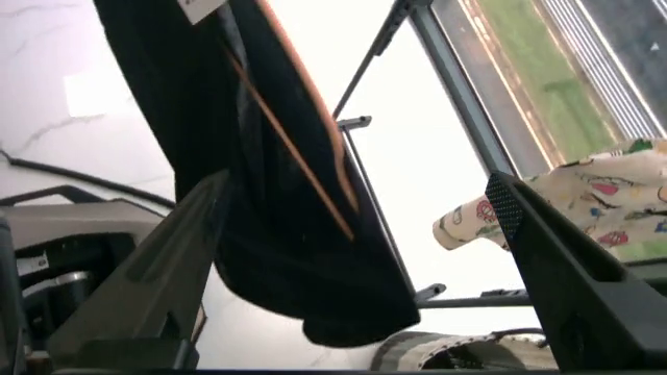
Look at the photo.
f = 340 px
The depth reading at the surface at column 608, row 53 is 1048mm.
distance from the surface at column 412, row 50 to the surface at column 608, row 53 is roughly 733mm
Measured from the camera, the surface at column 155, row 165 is 1039mm away.
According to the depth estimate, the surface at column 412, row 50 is 1543mm from the camera.
